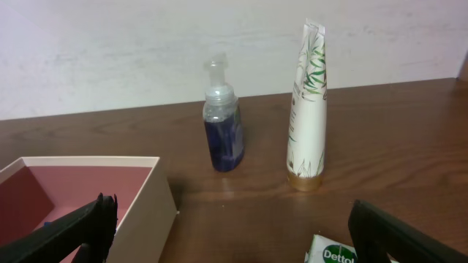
**To keep a tool well away from the small green-and-white Dettol packet located at 329,251, on which side of the bottle located at 221,112 should it wait, left or right in the image?**
Left

**Which of the small green-and-white Dettol packet located at 329,251 or the bottle located at 221,112 sits with a smaller gap to the image's upper border?**
The bottle

**If you push the small green-and-white Dettol packet located at 329,251 sideways from its left side, as seen from the camera, does it move away from the gripper or toward the gripper?**
Away from the gripper

